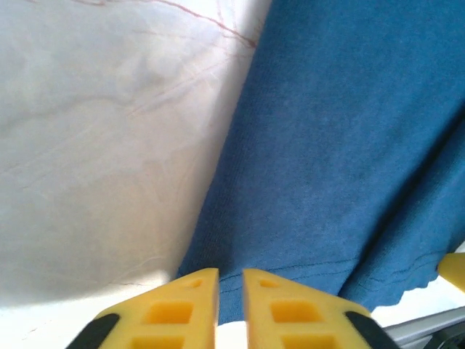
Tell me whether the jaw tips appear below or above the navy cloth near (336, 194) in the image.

Below.

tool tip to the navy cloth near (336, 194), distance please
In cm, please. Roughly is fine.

Around 6 cm.

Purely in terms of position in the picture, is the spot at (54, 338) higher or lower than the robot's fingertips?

Lower.

